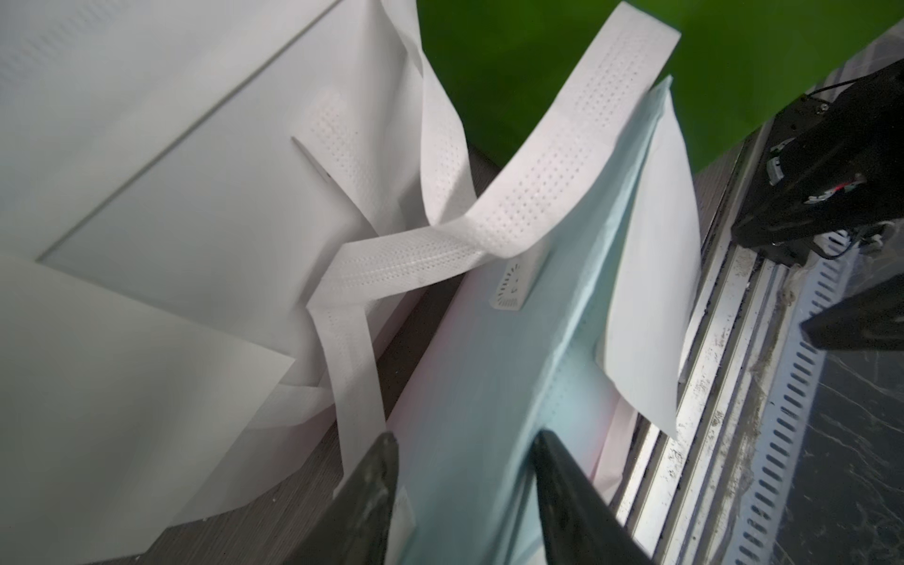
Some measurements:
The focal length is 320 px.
- What is the lateral distance, with direction, from the gripper tips to the paper at pixel (x=133, y=393)? Measure in inches.
= left by 4.3
- How far away along the pointing direction is the paper at pixel (x=133, y=393) from the gripper fingertips? Measure in inches. Digits only.
= 0.5
